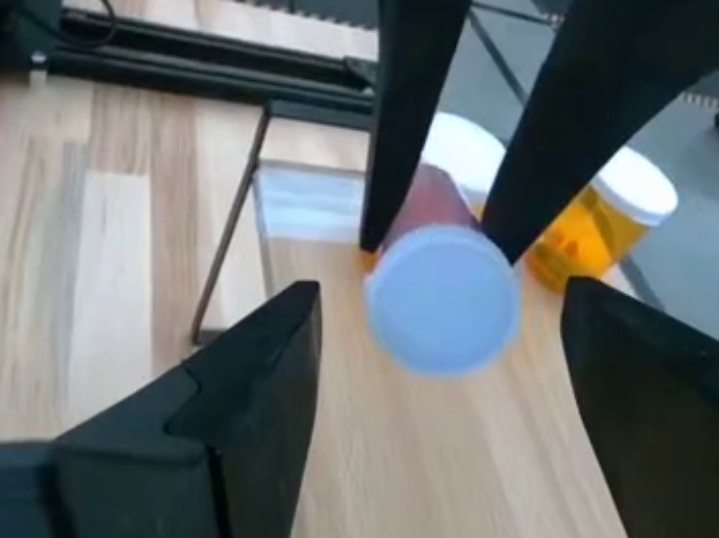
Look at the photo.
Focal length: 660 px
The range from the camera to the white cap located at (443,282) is 11.5 cm.
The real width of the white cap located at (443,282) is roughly 2.7 cm.
